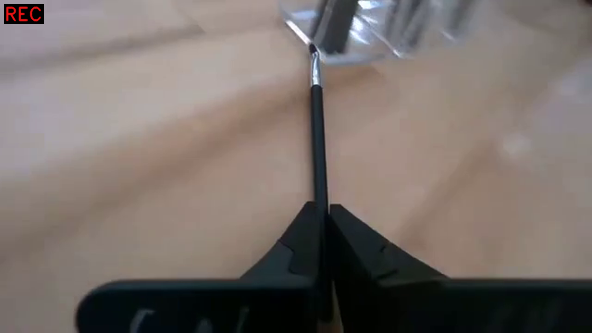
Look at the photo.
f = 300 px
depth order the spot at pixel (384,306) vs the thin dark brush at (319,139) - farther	the thin dark brush at (319,139)
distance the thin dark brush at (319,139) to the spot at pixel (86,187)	7.6 centimetres
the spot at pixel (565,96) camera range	17.7 centimetres
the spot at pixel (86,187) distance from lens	8.6 centimetres
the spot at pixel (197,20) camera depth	13.5 centimetres
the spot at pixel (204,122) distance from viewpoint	10.7 centimetres
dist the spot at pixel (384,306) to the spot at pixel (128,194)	7.5 centimetres
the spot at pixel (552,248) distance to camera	11.4 centimetres
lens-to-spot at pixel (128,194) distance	8.8 centimetres
